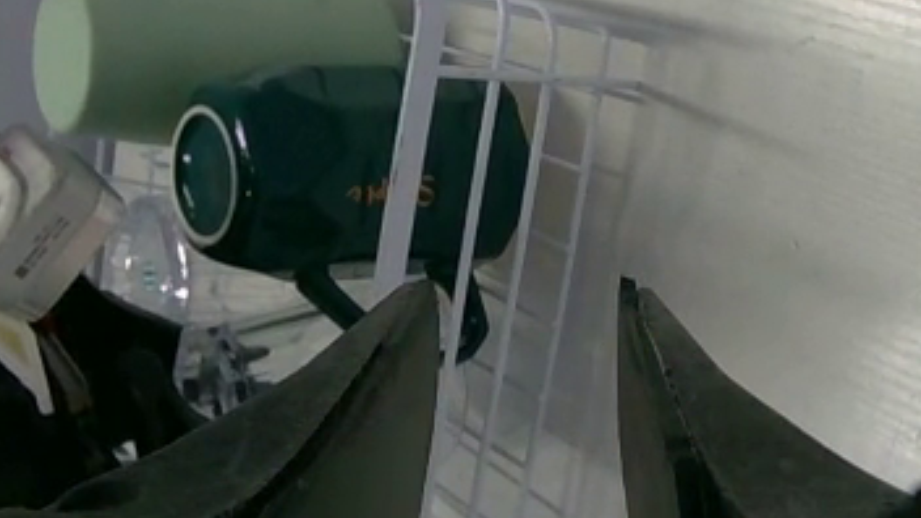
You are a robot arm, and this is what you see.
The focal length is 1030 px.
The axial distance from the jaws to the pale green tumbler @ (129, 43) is 19.4 cm.
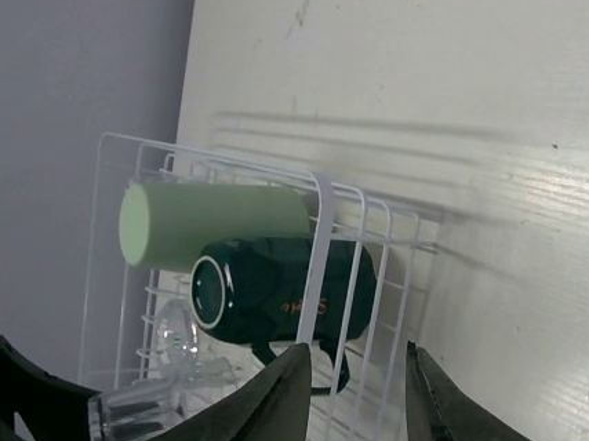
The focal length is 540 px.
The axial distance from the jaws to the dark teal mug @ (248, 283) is 13.4 cm.
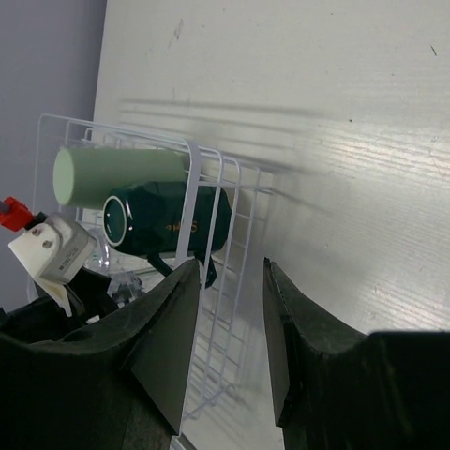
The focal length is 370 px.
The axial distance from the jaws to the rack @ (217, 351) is 8.4 cm.
